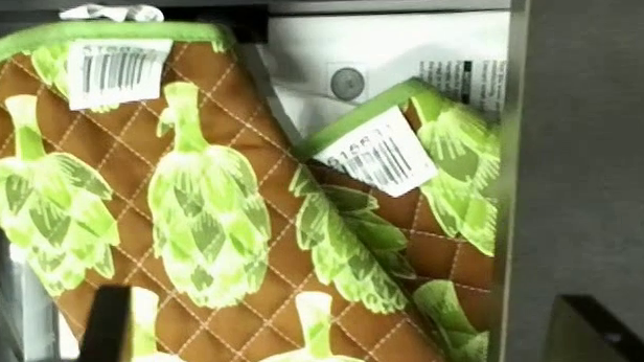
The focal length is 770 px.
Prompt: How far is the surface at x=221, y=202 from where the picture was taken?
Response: Looking through the camera, the surface at x=221, y=202 is about 35.2 centimetres away.

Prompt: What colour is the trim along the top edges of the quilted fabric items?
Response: The trim is green.

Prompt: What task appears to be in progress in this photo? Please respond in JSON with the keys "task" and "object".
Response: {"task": "reaching towards or handling items", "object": "quilted fabric mitts with an artichoke print"}

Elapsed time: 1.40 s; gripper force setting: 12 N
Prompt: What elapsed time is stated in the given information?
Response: 1.40 s

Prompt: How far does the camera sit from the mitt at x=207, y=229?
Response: The z-distance from the camera to the mitt at x=207, y=229 is 35.5 centimetres.

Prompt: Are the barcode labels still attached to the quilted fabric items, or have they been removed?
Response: The barcode labels are still attached to the quilted fabric items.

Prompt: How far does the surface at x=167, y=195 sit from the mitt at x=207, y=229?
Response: As the crow flies, the mitt at x=207, y=229 to the surface at x=167, y=195 is 2.5 centimetres.

